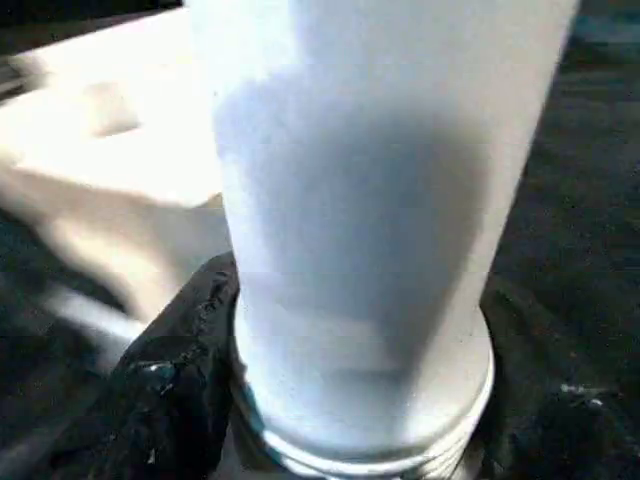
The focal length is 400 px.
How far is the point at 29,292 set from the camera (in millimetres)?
166

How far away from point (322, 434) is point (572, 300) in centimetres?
12.3

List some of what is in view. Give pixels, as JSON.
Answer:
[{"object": "leg", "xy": [370, 200]}]

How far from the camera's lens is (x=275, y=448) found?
0.251ft

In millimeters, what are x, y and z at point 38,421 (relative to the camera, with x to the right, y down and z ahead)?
(-89, 56, 124)

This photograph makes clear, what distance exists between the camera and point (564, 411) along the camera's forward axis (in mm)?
61

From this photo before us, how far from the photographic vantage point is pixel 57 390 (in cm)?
13.2

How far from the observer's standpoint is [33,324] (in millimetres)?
153

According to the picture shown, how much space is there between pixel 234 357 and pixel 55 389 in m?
0.094

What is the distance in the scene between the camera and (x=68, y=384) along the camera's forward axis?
0.134 metres

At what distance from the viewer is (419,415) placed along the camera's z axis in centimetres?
7.1

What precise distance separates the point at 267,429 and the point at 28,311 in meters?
0.134

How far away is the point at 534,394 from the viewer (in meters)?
0.064

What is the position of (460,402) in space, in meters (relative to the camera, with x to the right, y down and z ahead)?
(0.026, 0.029, 0.072)
